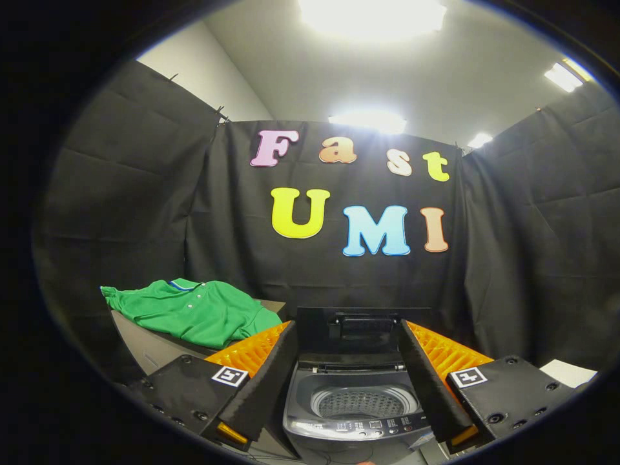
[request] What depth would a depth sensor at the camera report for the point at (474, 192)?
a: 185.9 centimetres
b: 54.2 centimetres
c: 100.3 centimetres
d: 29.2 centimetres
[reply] c
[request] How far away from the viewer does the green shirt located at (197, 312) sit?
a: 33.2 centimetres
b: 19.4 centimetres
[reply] a
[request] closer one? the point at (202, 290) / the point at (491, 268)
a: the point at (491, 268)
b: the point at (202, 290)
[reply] b
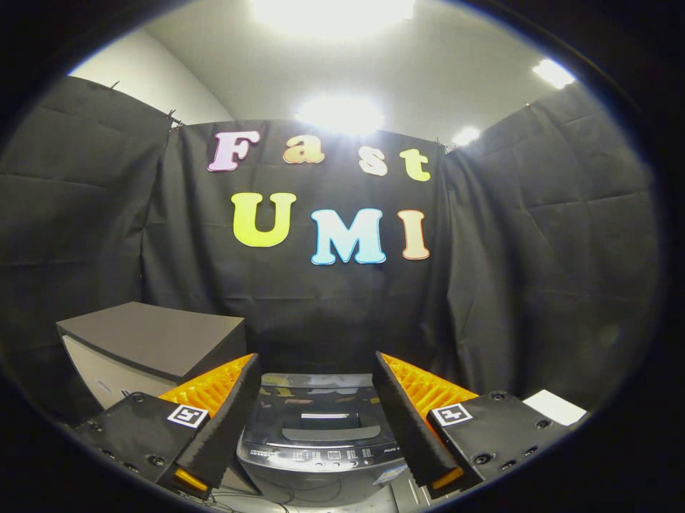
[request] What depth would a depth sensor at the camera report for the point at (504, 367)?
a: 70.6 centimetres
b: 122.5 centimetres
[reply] a
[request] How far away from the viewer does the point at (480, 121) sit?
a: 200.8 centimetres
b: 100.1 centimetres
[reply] a
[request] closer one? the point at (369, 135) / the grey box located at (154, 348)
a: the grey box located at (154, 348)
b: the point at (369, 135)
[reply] a
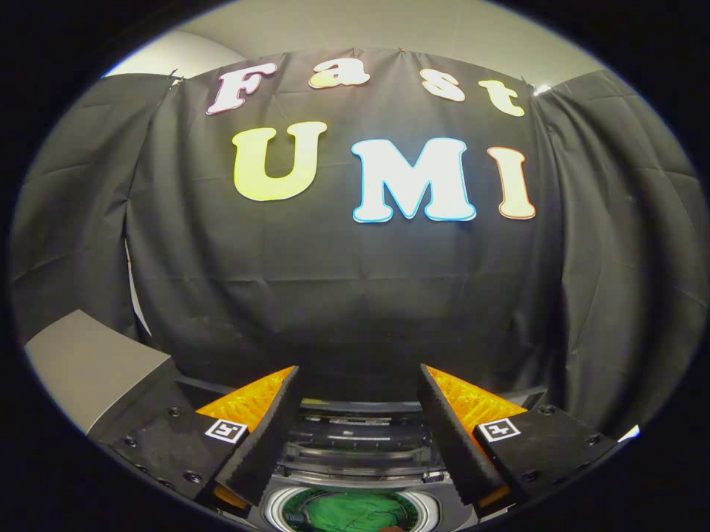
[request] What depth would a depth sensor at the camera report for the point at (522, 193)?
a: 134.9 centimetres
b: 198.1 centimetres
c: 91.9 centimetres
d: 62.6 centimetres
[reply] d
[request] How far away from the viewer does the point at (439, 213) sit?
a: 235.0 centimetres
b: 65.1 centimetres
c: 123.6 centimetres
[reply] b
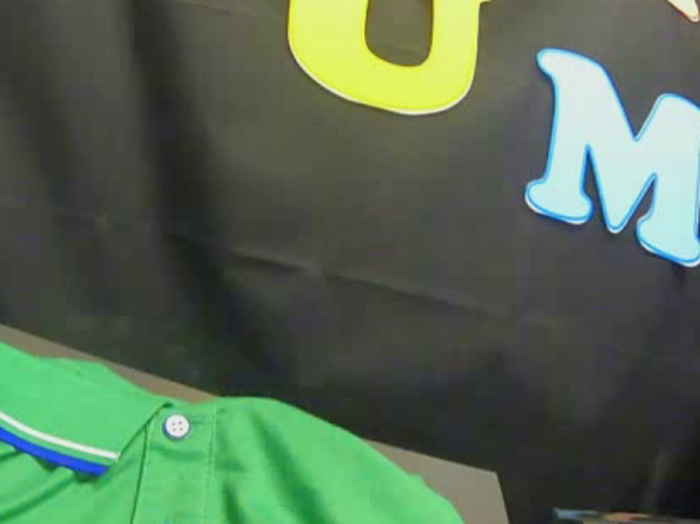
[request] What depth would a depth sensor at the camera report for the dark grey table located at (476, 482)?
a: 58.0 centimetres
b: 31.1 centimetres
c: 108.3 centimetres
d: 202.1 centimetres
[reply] b
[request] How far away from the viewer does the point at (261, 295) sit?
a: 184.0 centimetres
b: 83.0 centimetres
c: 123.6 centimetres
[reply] b
